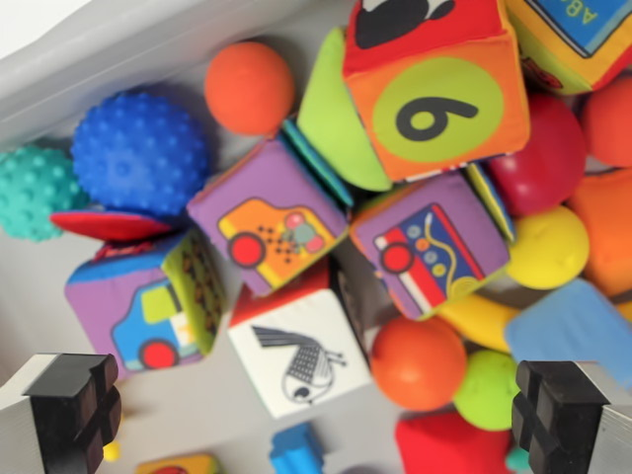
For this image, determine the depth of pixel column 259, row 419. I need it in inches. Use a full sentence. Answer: The camera sees pixel column 259, row 419 at a depth of 17 in.
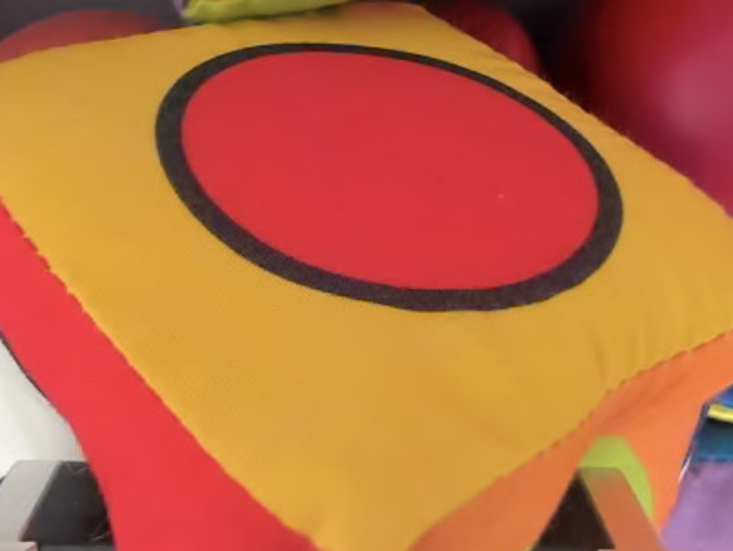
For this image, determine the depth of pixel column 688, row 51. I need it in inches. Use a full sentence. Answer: The camera sees pixel column 688, row 51 at a depth of 5 in.
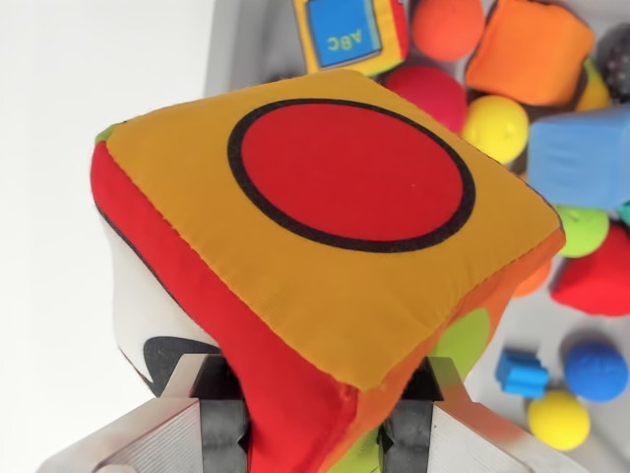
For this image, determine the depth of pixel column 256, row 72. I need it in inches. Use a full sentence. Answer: The camera sees pixel column 256, row 72 at a depth of 17 in.
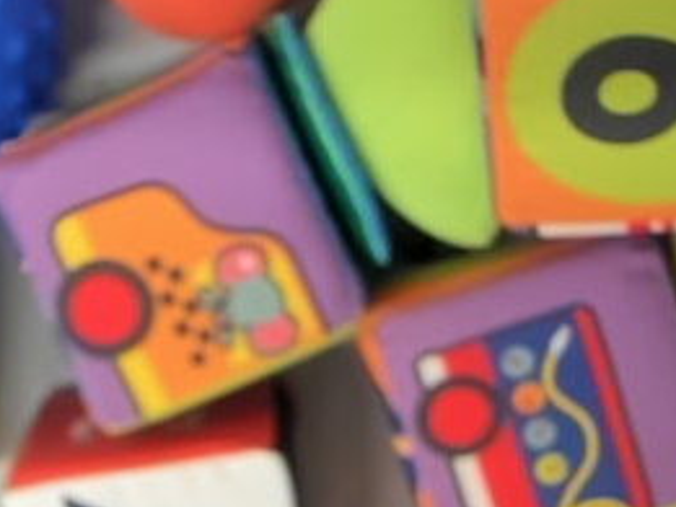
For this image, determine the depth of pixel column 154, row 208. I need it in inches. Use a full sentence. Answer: The camera sees pixel column 154, row 208 at a depth of 13 in.
